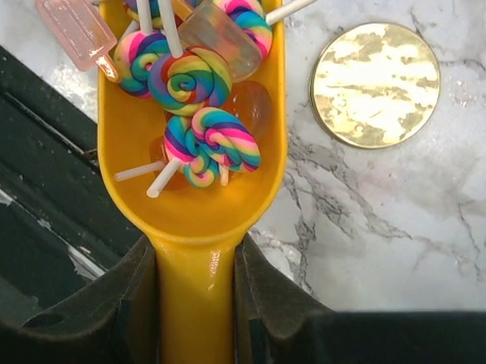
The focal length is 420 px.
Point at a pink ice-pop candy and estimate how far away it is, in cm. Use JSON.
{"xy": [77, 22], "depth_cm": 12.3}
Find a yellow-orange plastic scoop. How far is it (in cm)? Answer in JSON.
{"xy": [193, 193], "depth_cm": 14.0}
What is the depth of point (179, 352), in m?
0.117
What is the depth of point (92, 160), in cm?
32.9
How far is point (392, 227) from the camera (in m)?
0.301
